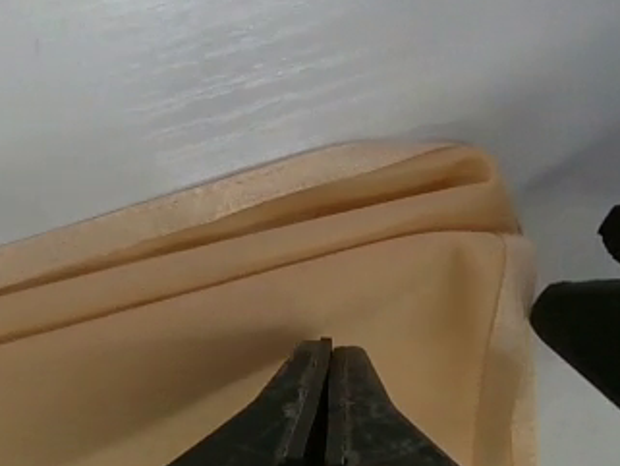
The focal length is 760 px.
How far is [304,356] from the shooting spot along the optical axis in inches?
5.16

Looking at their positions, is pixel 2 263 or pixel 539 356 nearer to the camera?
pixel 2 263

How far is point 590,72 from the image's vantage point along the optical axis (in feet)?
0.656

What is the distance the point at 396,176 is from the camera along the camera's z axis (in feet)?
0.588

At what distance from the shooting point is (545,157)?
20.2 cm

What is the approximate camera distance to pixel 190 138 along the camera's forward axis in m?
0.162

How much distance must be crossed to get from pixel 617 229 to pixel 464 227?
0.132ft

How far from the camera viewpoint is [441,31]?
0.586ft

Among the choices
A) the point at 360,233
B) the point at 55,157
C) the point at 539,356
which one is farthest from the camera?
the point at 539,356

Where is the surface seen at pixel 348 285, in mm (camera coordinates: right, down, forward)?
(9, 12, 179)

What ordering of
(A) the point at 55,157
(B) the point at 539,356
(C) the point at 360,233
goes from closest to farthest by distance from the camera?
1. (A) the point at 55,157
2. (C) the point at 360,233
3. (B) the point at 539,356

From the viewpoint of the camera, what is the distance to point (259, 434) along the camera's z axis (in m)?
0.094

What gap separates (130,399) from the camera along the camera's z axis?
0.549 ft

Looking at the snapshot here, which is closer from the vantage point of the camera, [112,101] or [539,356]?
[112,101]

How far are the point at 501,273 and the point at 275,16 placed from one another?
0.083 m

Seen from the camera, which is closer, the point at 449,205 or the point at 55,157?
the point at 55,157

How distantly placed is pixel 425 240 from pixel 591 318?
0.150ft

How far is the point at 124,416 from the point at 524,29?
13.3 centimetres

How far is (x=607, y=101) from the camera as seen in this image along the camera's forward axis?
20.5 centimetres

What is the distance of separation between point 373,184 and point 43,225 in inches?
2.86

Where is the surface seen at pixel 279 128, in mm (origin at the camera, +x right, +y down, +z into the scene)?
(-7, -23, 169)

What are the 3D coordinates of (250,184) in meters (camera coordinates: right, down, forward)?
(-0.013, -0.011, 0.170)
